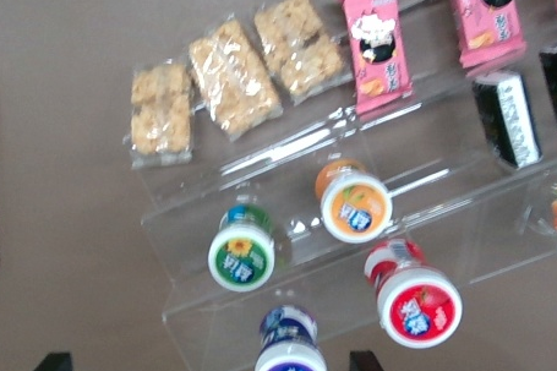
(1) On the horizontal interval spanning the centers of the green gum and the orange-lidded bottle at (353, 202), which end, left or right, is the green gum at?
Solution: Left.
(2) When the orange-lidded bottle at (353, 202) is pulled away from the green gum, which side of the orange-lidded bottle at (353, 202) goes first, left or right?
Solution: Right.
